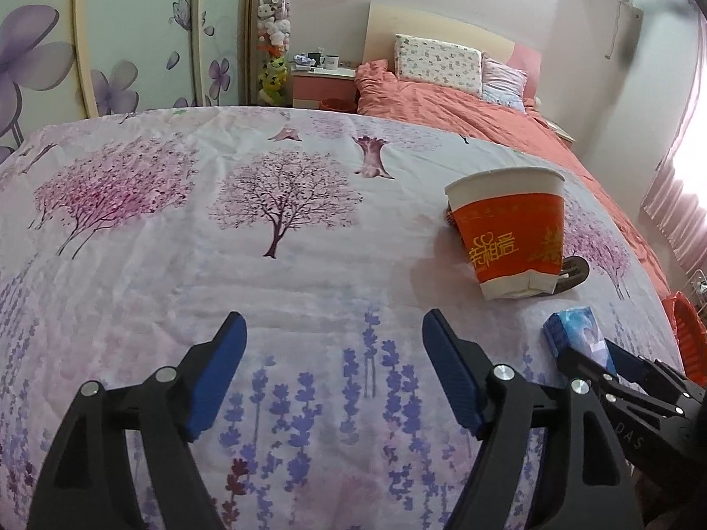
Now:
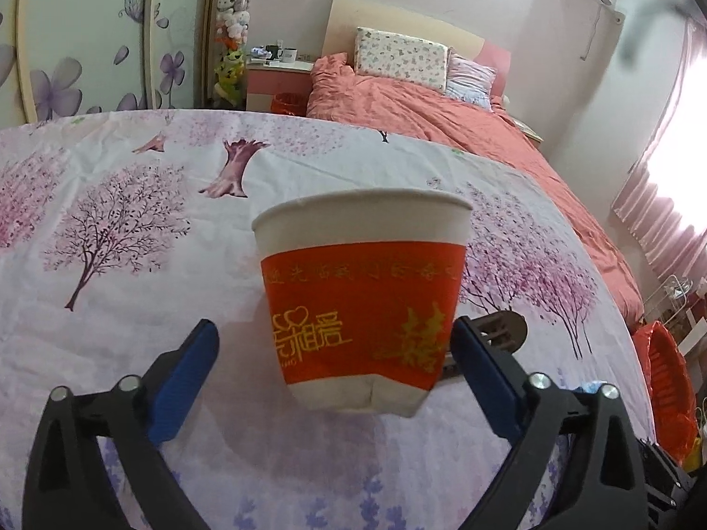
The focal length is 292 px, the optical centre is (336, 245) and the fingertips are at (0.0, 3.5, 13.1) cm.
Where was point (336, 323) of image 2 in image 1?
[511, 239]
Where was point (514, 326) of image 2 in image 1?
[581, 265]
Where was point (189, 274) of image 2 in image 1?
[377, 228]
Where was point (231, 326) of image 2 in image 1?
[422, 261]
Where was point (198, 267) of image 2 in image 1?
[382, 223]
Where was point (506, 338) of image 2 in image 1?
[577, 272]
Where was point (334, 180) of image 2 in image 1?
[445, 170]
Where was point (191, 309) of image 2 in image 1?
[388, 251]
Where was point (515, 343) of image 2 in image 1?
[583, 275]
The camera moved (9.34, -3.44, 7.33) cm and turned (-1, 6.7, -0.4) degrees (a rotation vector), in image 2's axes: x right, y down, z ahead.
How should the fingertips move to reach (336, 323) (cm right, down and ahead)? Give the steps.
Match in image 1: (511, 239)
Lens distortion: too large to triangulate
Estimated depth: about 10.1 cm
Right of the camera = (x - centre x) * depth / focal length = (336 - 336) * 10.1 / 292 = 0.0 cm
Down from the camera = (y - centre y) * depth / focal length = (323 - 245) * 10.1 / 292 = 2.7 cm
From the fingertips = (right, down, depth) - fingertips = (0.0, 2.7, 10.1) - (0.0, 3.5, 13.1) = (0.0, -0.8, -3.0) cm
If I closed now, would that point be between the fingertips? maybe
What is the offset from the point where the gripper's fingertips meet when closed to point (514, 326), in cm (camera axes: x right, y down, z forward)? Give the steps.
Match in image 1: (581, 265)
Lens distortion: too large to triangulate
Estimated depth: about 15.3 cm
Right of the camera: about 11.2 cm
Down from the camera: about 5.1 cm
From the fingertips = (right, down, depth) - fingertips = (11.2, 5.1, 15.3) - (0.0, 3.5, 13.1) = (11.2, 1.6, 2.2) cm
If I closed now, would that point be between the fingertips? no
